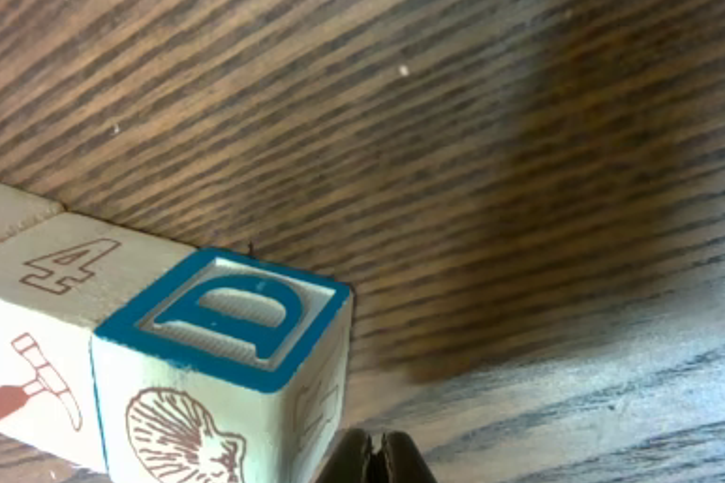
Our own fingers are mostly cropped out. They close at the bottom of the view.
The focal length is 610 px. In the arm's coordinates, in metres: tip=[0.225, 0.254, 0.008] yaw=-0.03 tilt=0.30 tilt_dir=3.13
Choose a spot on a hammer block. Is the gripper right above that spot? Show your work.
Hammer block: pixel (34, 292)
Spot straight below the gripper: (402, 394)
Offset right in the picture ≈ -0.053 m
Offset up in the picture ≈ 0.025 m
Picture right, in the arm's axes = (cos(yaw), sin(yaw)) = (cos(-0.03), sin(-0.03)) = (1.000, -0.030)
Picture up, in the arm's axes = (-sin(yaw), cos(yaw)) = (0.030, 1.000)
Move = offset right * picture right + offset up * picture up = -0.053 * (1.000, -0.030) + 0.025 * (0.030, 1.000) = (-0.052, 0.027) m
New position = tip + move = (0.225, 0.254) + (-0.052, 0.027) = (0.173, 0.281) m
Length of the move = sqrt((-0.052)^2 + 0.027^2) = 0.059 m
Lined up (within 0.02 m)? 0.059 >= 0.02, so no
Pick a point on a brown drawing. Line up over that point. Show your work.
Brown drawing: pixel (194, 453)
Spot straight below the gripper: (402, 394)
Offset right in the picture ≈ -0.024 m
Offset up in the picture ≈ 0.006 m (measured parallel to the ground, though from here the point appears below the landing spot)
Picture right, in the arm's axes = (cos(yaw), sin(yaw)) = (cos(-0.03), sin(-0.03)) = (1.000, -0.030)
Picture up, in the arm's axes = (-sin(yaw), cos(yaw)) = (0.030, 1.000)
Move = offset right * picture right + offset up * picture up = -0.024 * (1.000, -0.030) + 0.006 * (0.030, 1.000) = (-0.024, 0.007) m
New position = tip + move = (0.225, 0.254) + (-0.024, 0.007) = (0.201, 0.261) m
Length of the move = sqrt((-0.024)^2 + 0.007^2) = 0.025 m
Lined up to begin with (within 0.02 m)? 0.025 >= 0.02, so no
